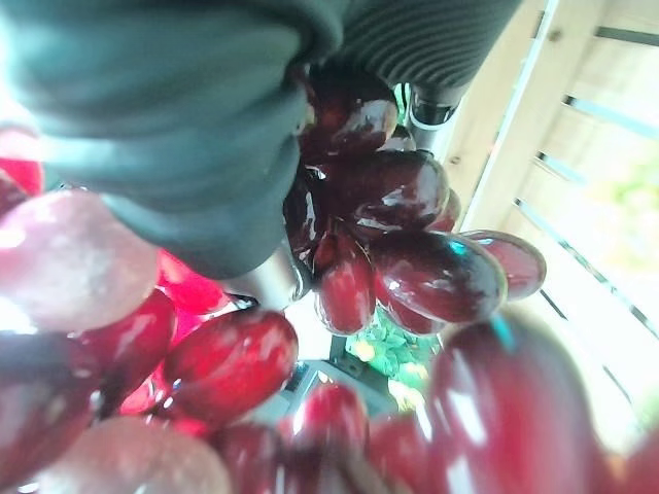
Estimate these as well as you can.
**Question:** So how much further back is the surface at (x=34, y=173) than the surface at (x=236, y=156), then? Tell me briefly.
**Answer:** 0.03 m.

**Question:** Range to the surface at (x=484, y=425)? Tell me briefly.
**Answer:** Around 0.06 m.

**Question:** Where along the depth axis is the surface at (x=540, y=351), counting from the camera? Tell me briefly.
**Answer:** Looks like 0.07 m.

**Question:** distance camera the surface at (x=210, y=276)
Tell me briefly.
**Answer:** Depth: 0.06 m.

**Question:** Check whether the distance from the camera to the surface at (x=42, y=266) exceeds 0.03 m. Write 1 for yes and 0 for no.
**Answer:** 1

**Question:** how far away is the surface at (x=634, y=439) from the camera in this shot
Tell me briefly.
**Answer:** The surface at (x=634, y=439) sits about 0.06 m away.

